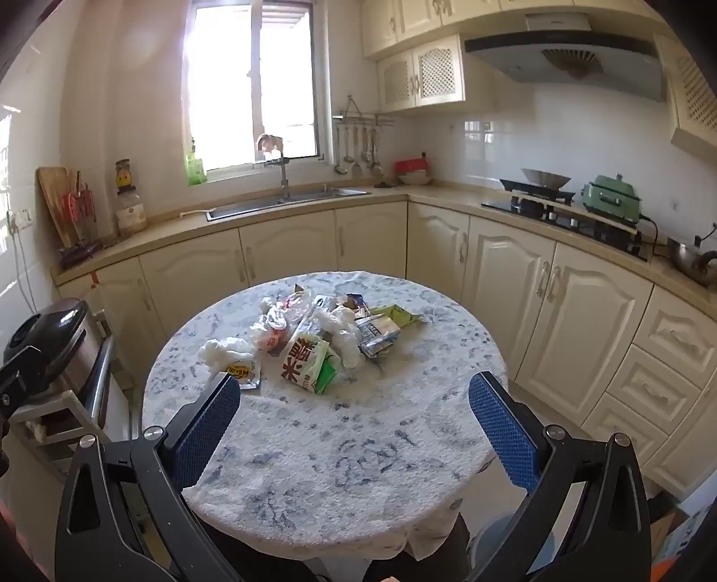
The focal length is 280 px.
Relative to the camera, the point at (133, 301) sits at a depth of 83 centimetres.
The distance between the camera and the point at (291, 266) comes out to 115 centimetres.
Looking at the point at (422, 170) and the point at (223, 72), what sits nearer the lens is the point at (223, 72).
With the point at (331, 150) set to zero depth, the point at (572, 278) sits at -85 centimetres.
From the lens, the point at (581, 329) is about 72 centimetres away.
